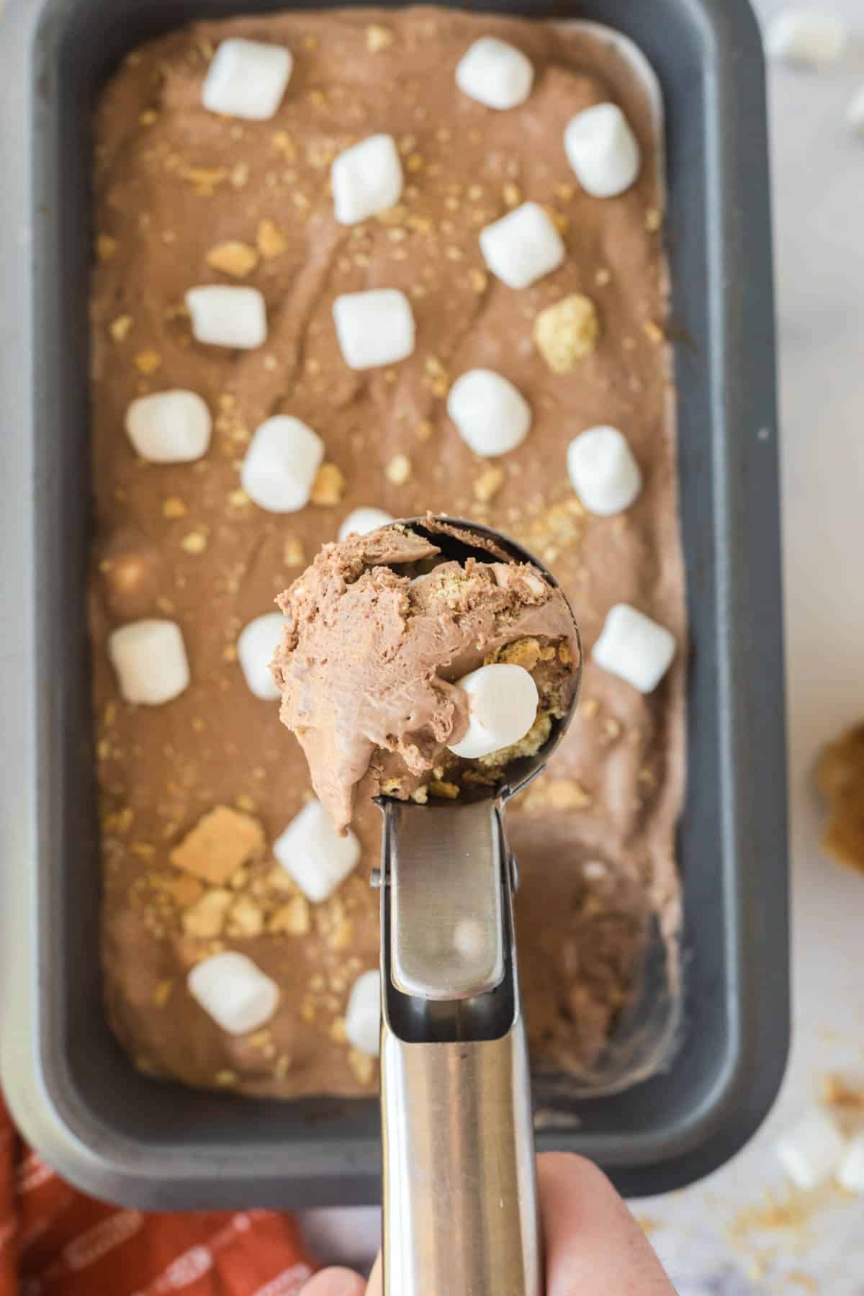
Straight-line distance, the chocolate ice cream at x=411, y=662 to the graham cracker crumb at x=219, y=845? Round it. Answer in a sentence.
The chocolate ice cream at x=411, y=662 and the graham cracker crumb at x=219, y=845 sit about 4in from each other.
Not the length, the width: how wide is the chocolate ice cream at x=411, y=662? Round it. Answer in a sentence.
Edge to edge, the chocolate ice cream at x=411, y=662 spans 2in.
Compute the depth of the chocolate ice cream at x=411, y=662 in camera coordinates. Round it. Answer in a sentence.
The camera is separated from the chocolate ice cream at x=411, y=662 by 11in.
